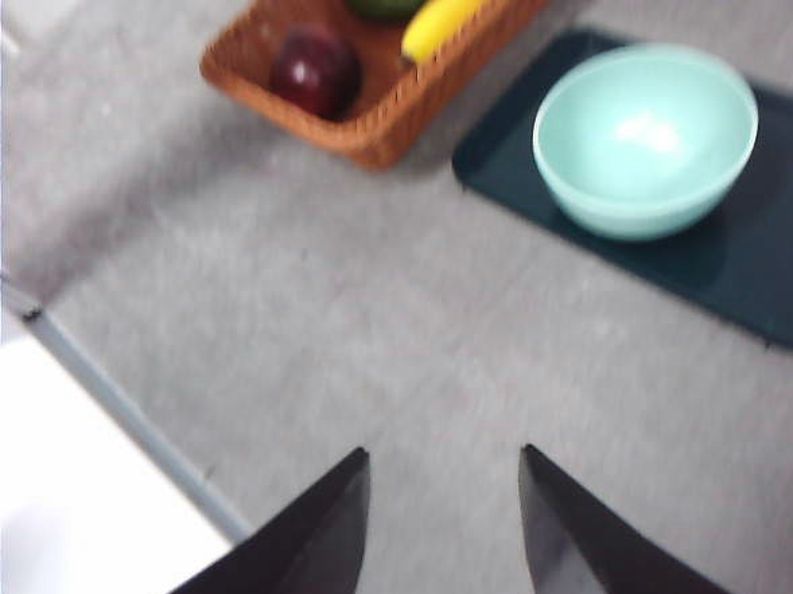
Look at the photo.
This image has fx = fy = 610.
In comparison with the teal bowl at column 644, row 134, is the plum at column 315, row 70 positioned left or right in the photo?
left
With the basket at column 401, row 94 as reference, answer right or left: where is the dark tray at column 773, row 256 in the image?
right
Which direction on screen, down or up, brings the plum at column 315, row 70 to the dark tray at column 773, row 256?
down
Measured from the basket at column 401, row 94, is the dark tray at column 773, row 256 up or down in the camera frame?
down
As seen in this image, should the gripper go up or down to move toward the teal bowl at column 644, row 134?
up
